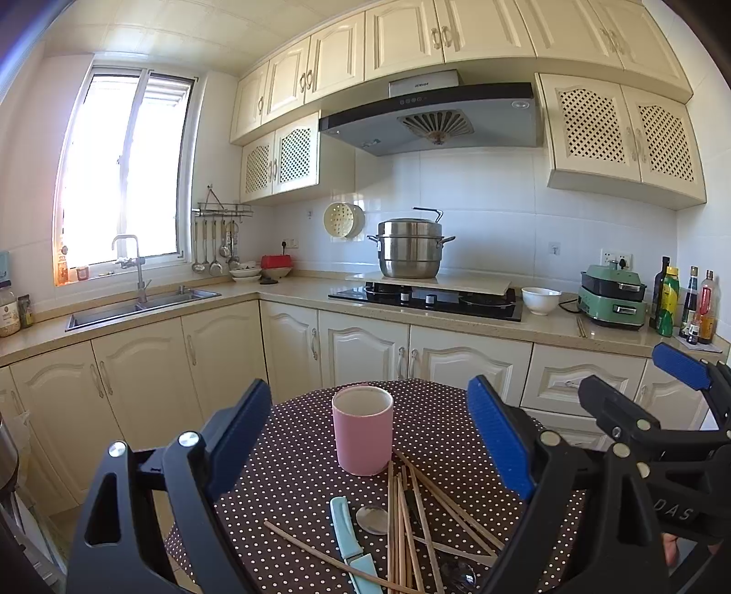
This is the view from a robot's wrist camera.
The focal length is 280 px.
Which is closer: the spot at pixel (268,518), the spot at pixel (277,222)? the spot at pixel (268,518)
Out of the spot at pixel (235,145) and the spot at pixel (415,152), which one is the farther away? the spot at pixel (235,145)
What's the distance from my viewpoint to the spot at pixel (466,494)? 1 ft
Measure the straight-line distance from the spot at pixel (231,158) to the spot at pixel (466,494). 7 ft
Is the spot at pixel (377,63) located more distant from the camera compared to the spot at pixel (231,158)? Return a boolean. false
